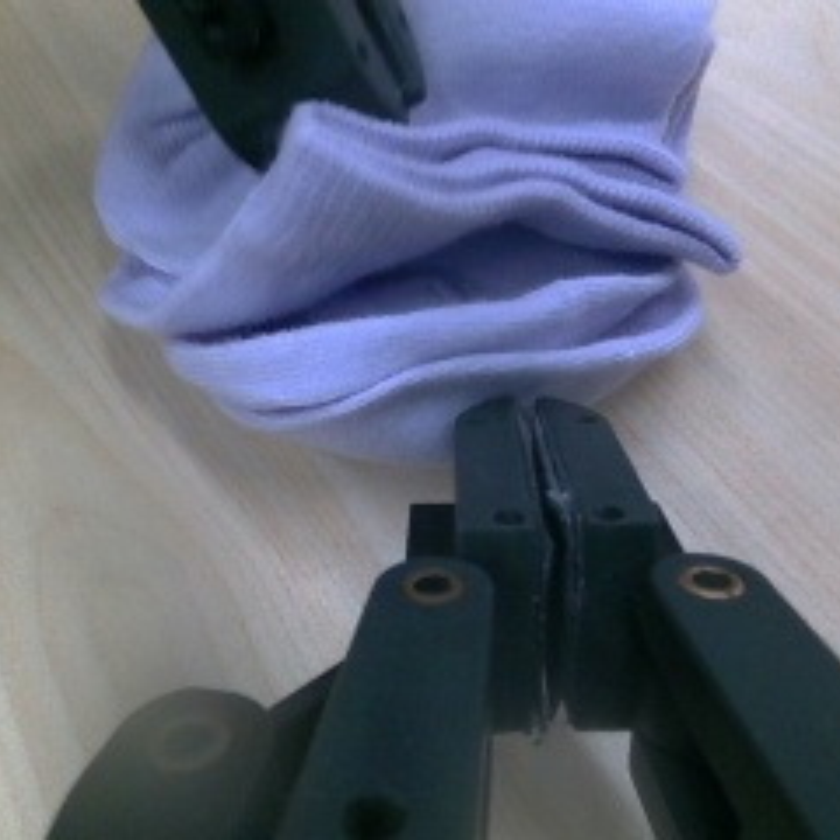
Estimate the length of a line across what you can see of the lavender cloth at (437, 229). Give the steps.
Real size ≈ 7.9 cm
Edge pixels: (118, 242), (713, 219)
Size in pixels = √((713 − 118)² + (242 − 219)²) = 595 px
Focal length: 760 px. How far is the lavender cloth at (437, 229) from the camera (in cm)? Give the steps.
Distance = focal length × real size / size in pixels = 760 × 7.9 / 595 = 10.1 cm
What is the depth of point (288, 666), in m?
0.104
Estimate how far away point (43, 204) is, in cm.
14.5
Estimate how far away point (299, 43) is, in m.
0.079
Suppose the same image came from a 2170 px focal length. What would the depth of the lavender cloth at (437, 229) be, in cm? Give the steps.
Distance = focal length × real size / size in pixels = 2170 × 7.9 / 595 = 28.8 cm
